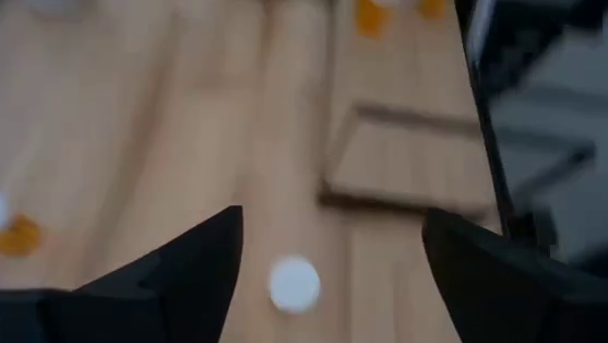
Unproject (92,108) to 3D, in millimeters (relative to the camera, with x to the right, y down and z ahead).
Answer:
(-267, -79, 444)

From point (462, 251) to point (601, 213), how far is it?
5.451 feet

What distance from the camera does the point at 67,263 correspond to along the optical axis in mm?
357

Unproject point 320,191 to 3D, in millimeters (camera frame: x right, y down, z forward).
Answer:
(20, 25, 432)

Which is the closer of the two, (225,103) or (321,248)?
(321,248)

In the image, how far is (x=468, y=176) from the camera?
1.387 feet

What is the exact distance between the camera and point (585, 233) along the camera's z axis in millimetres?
1328

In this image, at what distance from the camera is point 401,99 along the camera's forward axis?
0.465 metres

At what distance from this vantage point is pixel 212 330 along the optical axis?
8.2 centimetres

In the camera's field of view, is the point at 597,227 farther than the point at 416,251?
Yes

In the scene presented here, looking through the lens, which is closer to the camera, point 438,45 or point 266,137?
point 266,137

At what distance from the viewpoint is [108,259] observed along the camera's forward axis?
1.194 feet

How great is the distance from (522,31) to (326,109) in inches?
17.83

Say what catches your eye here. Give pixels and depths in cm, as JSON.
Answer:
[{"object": "white cap", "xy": [293, 283], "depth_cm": 31.6}]

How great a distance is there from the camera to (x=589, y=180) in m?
1.335

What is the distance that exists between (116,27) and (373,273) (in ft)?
1.618

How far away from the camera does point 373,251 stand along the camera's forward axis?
16.01 inches
